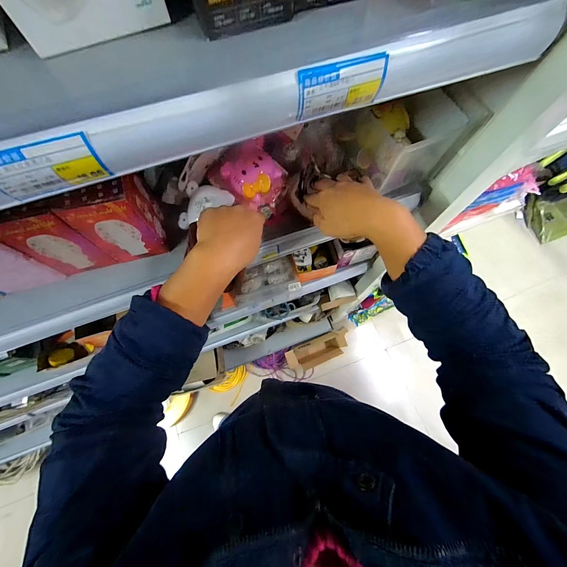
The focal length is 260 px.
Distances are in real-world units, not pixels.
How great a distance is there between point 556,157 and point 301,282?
1988 mm

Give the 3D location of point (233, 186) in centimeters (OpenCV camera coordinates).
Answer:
(-7.8, -14.9, 40.7)

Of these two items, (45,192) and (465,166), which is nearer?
(45,192)

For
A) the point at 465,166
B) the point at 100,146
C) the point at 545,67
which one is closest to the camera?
the point at 100,146

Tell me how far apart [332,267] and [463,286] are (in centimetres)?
40.7

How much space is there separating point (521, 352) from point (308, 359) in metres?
1.15

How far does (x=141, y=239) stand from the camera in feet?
1.24

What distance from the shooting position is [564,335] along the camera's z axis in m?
1.44

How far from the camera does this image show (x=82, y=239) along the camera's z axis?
1.125 feet

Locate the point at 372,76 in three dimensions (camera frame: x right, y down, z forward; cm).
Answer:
(7.0, -16.2, 21.0)

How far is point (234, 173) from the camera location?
398mm

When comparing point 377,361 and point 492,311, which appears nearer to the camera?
point 492,311

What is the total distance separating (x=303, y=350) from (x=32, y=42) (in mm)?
1311

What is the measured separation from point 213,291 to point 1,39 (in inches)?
9.93

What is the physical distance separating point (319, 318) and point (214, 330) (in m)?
0.50

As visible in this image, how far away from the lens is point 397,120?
1.429 feet

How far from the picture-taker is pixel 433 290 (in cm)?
29.0

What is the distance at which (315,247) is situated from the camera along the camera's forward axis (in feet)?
2.29

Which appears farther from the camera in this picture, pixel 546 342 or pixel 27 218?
pixel 546 342

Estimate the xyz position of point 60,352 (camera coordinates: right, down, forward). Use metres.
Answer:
(-0.542, 0.168, 0.629)

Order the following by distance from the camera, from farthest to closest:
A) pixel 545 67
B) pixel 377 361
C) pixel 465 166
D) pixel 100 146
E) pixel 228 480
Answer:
1. pixel 377 361
2. pixel 465 166
3. pixel 545 67
4. pixel 228 480
5. pixel 100 146

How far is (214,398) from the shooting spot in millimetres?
1400

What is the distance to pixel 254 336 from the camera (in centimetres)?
118.0
